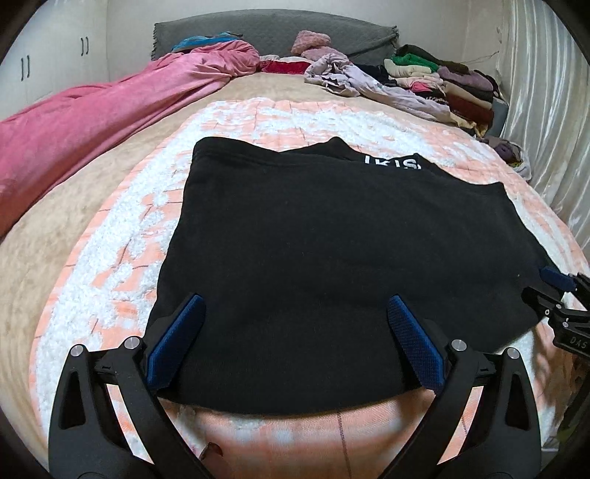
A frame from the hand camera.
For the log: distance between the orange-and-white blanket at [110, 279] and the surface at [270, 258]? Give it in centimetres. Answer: 12.7
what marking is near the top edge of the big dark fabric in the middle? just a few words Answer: white lettering
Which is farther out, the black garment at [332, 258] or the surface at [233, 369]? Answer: black garment at [332, 258]
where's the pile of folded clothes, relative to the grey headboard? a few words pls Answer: in front of its right side
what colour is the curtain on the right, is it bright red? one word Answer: silvery
